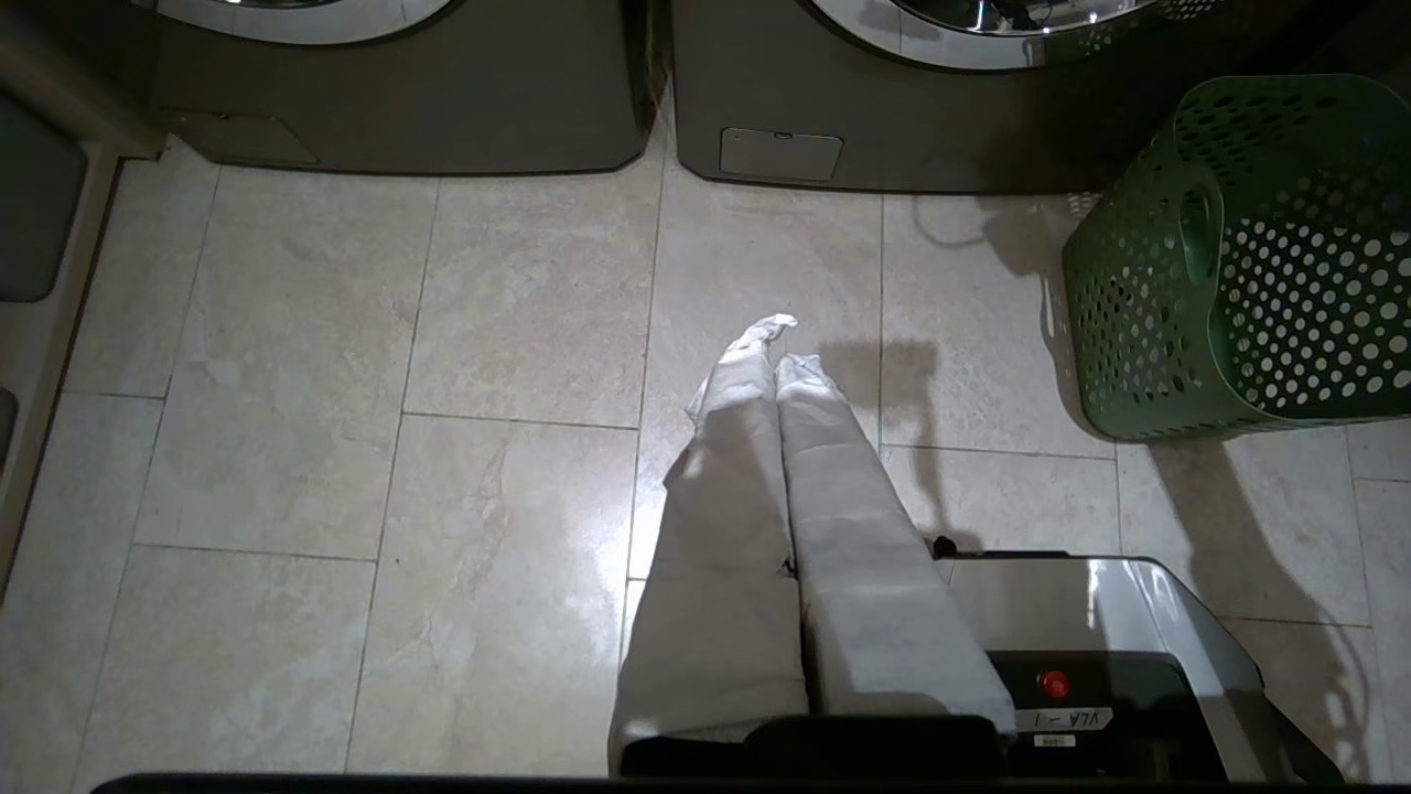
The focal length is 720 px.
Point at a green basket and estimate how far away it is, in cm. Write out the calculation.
Location: (1291, 136)
Endpoints: (1234, 77), (1242, 428)
Apparent size = √((1242 − 1234)² + (428 − 77)²) = 351 px
Actual size ≈ 39.6 cm
Depth = focal length × actual size ÷ apparent size = 720 × 39.6 ÷ 351 = 81.2 cm
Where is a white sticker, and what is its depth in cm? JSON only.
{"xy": [1045, 740], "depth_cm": 70.0}
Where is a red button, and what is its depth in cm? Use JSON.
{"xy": [1055, 687], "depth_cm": 70.0}
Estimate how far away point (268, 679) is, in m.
0.957
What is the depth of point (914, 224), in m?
1.101
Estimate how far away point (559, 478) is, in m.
1.012
